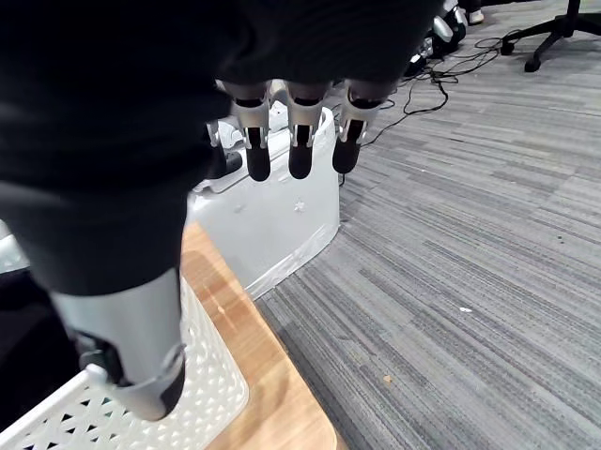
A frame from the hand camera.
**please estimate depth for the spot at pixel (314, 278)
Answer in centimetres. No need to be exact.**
95 cm.

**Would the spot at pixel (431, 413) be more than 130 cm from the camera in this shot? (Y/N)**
N.

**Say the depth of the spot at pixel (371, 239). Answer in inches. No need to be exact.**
39 in.

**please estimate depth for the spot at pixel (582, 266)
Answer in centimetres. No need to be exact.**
70 cm.

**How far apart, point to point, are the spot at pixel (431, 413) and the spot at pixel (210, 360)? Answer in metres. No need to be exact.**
0.59 m.

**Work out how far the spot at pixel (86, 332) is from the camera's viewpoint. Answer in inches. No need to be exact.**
3 in.

